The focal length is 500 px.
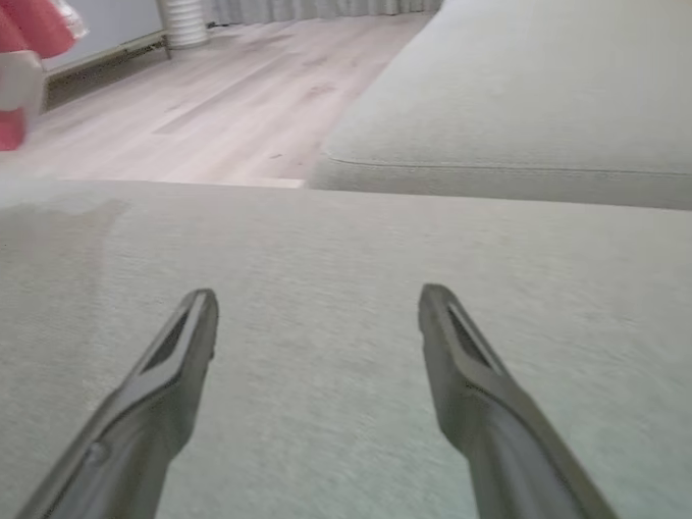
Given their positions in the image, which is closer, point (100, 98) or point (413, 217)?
point (413, 217)

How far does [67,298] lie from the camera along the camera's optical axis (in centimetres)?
25.7

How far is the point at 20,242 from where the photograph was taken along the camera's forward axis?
324 millimetres

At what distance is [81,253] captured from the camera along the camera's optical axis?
0.300 metres

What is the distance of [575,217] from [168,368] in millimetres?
278

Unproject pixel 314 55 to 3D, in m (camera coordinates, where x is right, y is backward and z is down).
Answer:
(-0.159, -2.510, -1.018)

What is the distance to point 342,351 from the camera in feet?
0.674

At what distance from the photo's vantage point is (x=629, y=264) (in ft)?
0.822

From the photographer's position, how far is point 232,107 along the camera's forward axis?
1.877 metres

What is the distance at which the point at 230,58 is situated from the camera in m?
2.651

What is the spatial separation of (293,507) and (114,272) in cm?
18.1

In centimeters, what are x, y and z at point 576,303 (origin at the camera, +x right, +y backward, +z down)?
(10.0, -22.4, 1.9)

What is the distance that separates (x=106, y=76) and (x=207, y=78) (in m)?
0.714

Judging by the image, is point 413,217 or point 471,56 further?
point 471,56

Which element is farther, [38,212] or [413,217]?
[38,212]

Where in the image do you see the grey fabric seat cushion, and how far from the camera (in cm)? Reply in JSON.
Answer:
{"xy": [373, 385], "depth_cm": 18.9}

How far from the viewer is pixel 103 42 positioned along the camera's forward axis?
234.4 centimetres

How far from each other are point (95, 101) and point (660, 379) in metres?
2.503
